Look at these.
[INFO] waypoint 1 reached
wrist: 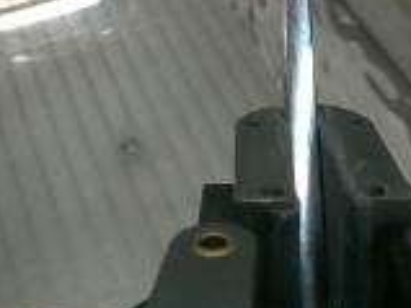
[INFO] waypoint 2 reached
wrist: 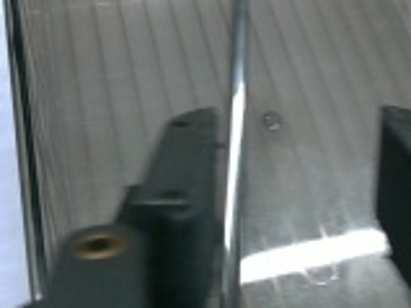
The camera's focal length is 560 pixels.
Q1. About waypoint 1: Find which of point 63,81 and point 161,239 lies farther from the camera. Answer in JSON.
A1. {"estimate": "point 63,81"}

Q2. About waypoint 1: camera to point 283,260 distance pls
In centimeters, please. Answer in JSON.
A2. {"estimate_cm": 8.1}

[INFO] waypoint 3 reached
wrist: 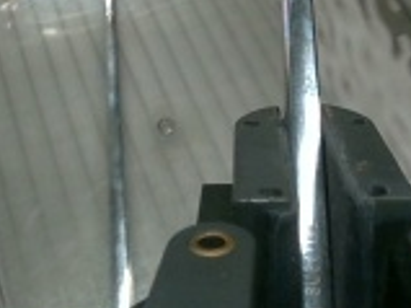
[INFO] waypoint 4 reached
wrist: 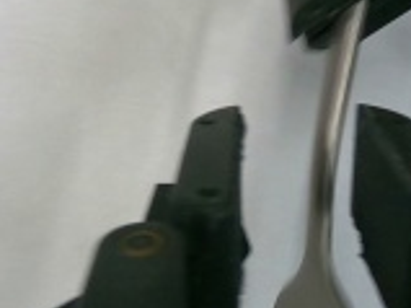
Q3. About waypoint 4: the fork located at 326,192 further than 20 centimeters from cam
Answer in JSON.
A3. {"estimate": false}

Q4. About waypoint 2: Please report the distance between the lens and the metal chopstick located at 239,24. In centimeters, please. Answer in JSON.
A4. {"estimate_cm": 22.6}

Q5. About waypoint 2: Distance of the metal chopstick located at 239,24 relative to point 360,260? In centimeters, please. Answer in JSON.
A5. {"estimate_cm": 10.4}

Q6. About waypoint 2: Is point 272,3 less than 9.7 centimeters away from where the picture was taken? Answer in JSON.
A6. {"estimate": false}

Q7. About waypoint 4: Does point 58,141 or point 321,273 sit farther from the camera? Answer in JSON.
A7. {"estimate": "point 58,141"}

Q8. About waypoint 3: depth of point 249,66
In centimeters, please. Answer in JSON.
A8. {"estimate_cm": 25.4}

